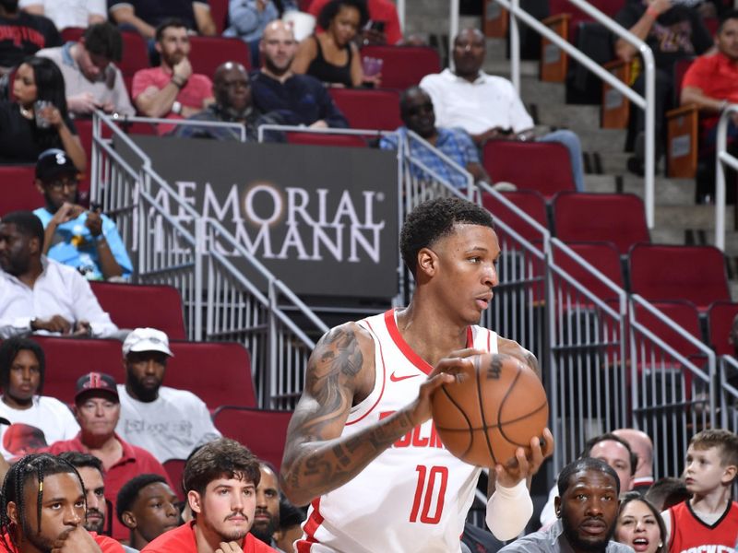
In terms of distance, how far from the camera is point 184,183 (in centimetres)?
2045

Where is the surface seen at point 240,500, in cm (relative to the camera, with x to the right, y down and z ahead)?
(-47, 81, 1105)

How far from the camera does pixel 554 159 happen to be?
23.9 metres

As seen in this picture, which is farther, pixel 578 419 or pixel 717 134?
pixel 717 134

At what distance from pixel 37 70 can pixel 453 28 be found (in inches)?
289

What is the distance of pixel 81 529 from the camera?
10055 millimetres

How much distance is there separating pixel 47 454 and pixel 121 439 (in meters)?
5.09

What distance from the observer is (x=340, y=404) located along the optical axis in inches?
324

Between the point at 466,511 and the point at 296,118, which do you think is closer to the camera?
the point at 466,511

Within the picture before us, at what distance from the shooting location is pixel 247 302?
62.9ft

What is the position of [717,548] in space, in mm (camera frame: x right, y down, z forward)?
(1635, 1280, 14289)

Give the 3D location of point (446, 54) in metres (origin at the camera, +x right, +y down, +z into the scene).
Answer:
(0.73, -2.10, 28.86)

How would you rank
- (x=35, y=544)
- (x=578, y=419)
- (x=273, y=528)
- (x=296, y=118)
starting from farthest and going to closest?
(x=296, y=118), (x=578, y=419), (x=273, y=528), (x=35, y=544)

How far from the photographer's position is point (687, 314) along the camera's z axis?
2073 centimetres

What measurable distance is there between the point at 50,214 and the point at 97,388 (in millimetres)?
3985

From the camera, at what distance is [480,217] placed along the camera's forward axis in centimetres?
866

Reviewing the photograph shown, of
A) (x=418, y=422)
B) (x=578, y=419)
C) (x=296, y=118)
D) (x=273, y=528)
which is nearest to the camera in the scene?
(x=418, y=422)

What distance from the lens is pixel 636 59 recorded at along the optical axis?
87.2 ft

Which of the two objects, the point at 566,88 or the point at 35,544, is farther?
the point at 566,88

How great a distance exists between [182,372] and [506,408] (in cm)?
1042

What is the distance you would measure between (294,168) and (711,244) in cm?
491

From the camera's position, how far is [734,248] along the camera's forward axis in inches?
969

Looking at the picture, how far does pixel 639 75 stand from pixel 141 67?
4547mm
